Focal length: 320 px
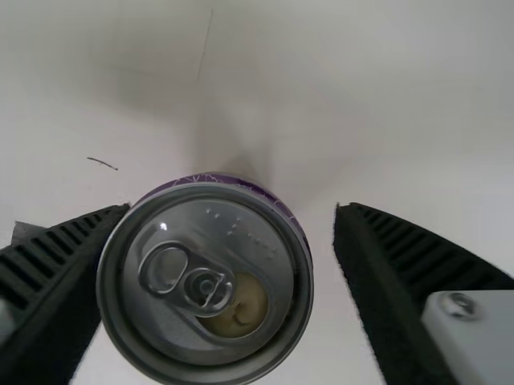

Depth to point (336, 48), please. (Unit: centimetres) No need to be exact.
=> I'd say 23 centimetres.
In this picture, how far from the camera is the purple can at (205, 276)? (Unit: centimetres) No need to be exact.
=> I'd say 9 centimetres.
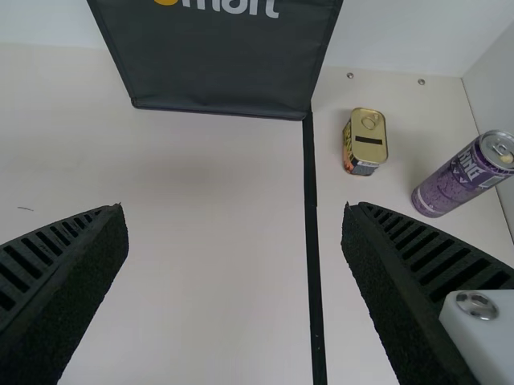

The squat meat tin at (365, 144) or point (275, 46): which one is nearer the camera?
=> Point (275, 46).
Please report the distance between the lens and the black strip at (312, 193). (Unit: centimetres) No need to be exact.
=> Estimated at 48 centimetres.
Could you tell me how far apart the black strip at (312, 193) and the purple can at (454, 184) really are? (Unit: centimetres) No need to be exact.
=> My estimate is 19 centimetres.
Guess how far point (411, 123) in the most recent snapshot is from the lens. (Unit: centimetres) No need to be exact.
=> Point (411, 123) in the most recent snapshot sits about 56 centimetres away.
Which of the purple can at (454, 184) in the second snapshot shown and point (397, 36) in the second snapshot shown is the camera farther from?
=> Point (397, 36) in the second snapshot shown, I'd say.
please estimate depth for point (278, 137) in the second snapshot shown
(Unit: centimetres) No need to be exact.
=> Maybe 52 centimetres.
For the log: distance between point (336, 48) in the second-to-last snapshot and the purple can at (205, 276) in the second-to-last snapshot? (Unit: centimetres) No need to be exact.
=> Around 20 centimetres.
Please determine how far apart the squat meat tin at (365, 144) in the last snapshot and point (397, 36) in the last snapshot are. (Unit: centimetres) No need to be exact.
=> It's about 23 centimetres.
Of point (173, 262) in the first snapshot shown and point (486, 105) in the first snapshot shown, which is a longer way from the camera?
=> Point (486, 105) in the first snapshot shown, it's more distant.
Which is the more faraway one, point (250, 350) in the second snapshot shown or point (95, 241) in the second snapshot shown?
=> Point (250, 350) in the second snapshot shown is the farther one.
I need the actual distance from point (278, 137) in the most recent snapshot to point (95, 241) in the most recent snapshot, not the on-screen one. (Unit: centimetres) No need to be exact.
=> Estimated: 45 centimetres.
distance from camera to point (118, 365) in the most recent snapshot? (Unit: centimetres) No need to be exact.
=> Looks like 37 centimetres.
